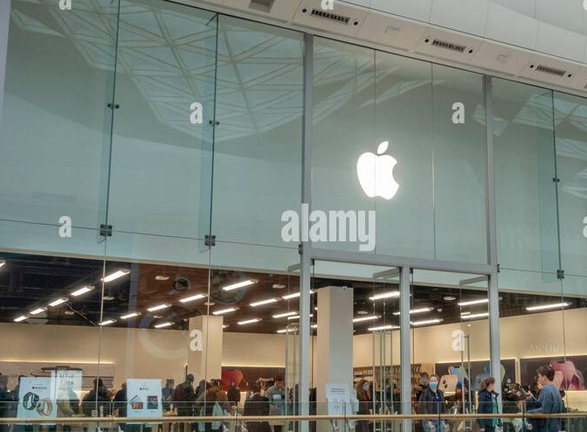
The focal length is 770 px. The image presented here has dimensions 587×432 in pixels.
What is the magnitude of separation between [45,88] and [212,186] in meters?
3.18

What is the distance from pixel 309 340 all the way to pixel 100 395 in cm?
384

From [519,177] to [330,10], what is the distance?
6160 mm

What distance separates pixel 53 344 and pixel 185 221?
304 cm

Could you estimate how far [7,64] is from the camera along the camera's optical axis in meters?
12.8

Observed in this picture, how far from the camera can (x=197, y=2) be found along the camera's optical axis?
14.0m

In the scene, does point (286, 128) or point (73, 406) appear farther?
point (286, 128)

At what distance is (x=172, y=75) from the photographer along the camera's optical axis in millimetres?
14036

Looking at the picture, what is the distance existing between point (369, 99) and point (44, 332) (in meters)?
7.84

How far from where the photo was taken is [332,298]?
1446 cm

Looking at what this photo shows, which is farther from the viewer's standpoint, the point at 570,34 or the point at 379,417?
the point at 570,34

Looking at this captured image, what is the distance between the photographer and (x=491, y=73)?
16883 millimetres

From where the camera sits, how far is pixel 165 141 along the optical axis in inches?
541

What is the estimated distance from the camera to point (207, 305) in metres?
13.3

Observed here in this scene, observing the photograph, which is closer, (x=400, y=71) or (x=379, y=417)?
(x=379, y=417)

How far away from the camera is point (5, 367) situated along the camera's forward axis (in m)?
11.5

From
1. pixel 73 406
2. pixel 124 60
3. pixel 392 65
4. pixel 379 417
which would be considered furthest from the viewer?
pixel 392 65

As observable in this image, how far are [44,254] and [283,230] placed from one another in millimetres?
4211

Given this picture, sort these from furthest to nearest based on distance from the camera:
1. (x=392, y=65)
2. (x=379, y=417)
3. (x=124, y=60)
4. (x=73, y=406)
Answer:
(x=392, y=65), (x=124, y=60), (x=73, y=406), (x=379, y=417)

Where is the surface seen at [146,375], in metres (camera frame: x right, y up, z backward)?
(-2.40, -2.61, -12.51)

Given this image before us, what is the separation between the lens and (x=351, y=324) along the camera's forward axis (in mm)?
14528

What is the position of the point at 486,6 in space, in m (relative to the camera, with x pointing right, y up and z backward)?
(3.74, 4.04, -15.02)

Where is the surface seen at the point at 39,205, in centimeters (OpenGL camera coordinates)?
(-403, 15, -1247)
